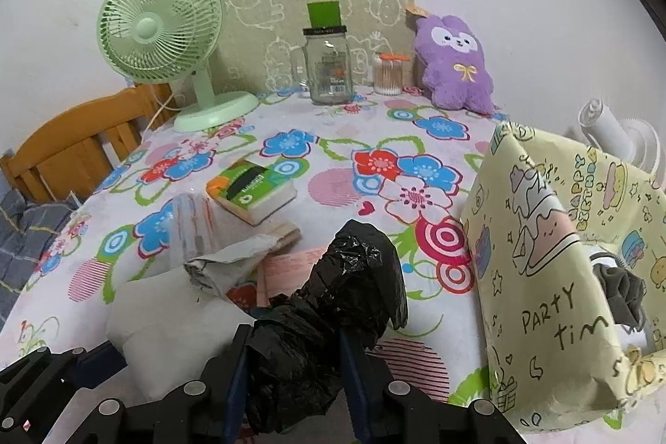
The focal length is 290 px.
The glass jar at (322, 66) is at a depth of 15 inches.
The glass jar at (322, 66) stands 5 inches high.
